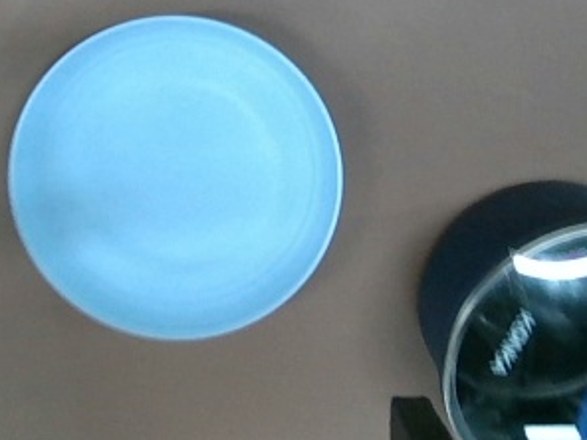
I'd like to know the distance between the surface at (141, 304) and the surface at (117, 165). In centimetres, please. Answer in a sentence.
The vector from the surface at (141, 304) to the surface at (117, 165) has a length of 9.2cm.
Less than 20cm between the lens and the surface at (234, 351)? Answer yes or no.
No
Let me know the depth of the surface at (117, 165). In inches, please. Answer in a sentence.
The estimated depth of the surface at (117, 165) from the camera is 18.4in.
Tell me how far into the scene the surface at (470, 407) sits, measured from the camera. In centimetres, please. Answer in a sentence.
In camera coordinates, the surface at (470, 407) has a depth of 44.1cm.
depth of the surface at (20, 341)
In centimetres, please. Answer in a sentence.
The depth of the surface at (20, 341) is 50.9cm.
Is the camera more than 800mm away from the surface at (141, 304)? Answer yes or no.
No
